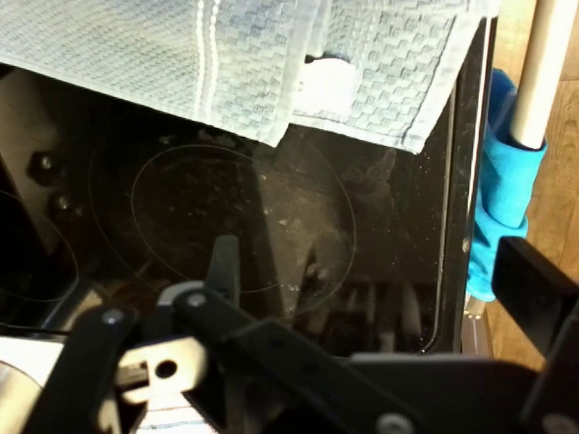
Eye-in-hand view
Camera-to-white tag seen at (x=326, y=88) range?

29.7 centimeters

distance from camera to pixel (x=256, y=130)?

32.4 centimeters

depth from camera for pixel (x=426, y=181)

33.0 centimeters

